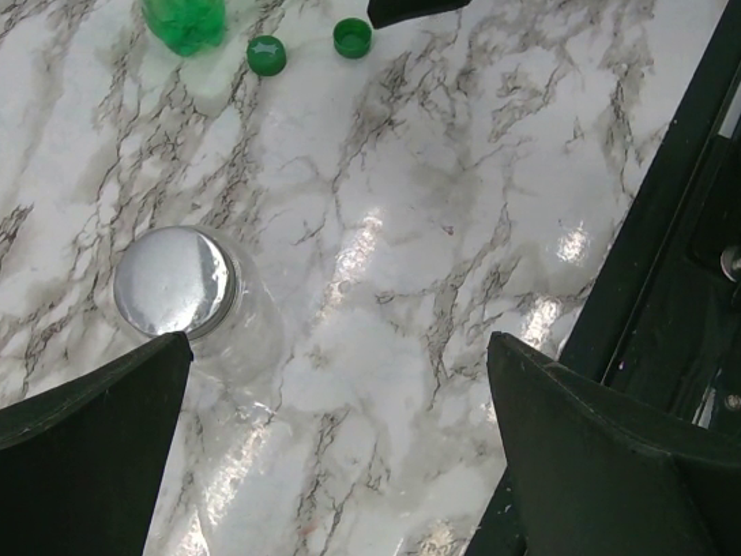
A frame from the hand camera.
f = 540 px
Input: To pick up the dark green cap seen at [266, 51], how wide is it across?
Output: about 1.1 inches
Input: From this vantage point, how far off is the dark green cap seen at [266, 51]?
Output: about 16.0 inches
